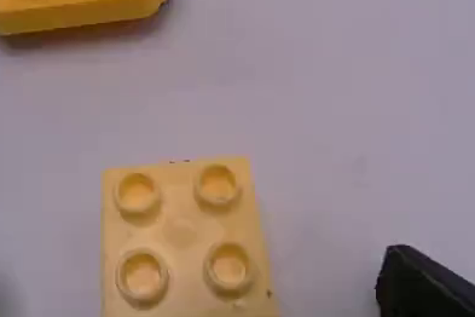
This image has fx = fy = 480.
Input: From the wrist camera view, how far is the small paler yellow block located at x=190, y=301 from the fingertips in millimetres?
Output: 8 mm
